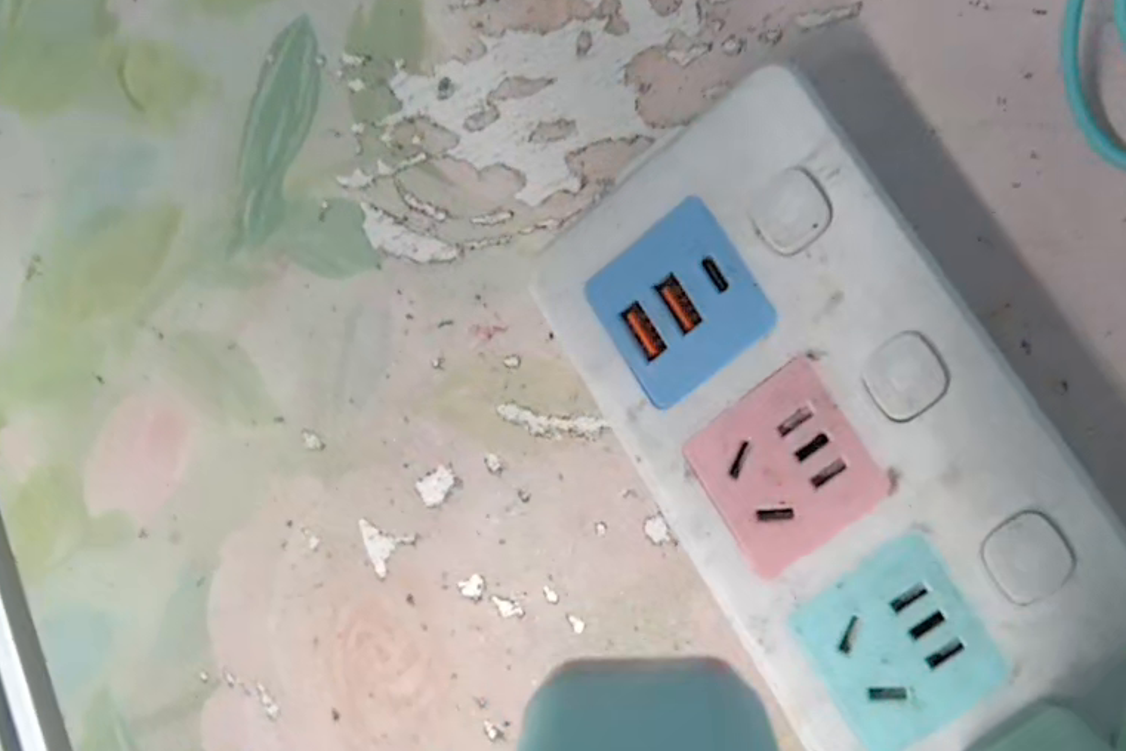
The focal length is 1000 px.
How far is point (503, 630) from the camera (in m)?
0.268
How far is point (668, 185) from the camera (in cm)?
22.9
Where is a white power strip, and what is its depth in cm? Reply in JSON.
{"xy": [961, 480], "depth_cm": 20.7}
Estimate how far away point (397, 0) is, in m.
0.288
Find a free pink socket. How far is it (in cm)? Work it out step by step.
Location: (783, 467)
Edge pixels: (738, 401), (830, 537)
Size in the image = √((830 - 738)² + (537 - 401)²) = 164 px
Real size ≈ 3.4 cm
Depth = focal length × real size / size in the image = 1000 × 3.4 / 164 = 20.7 cm
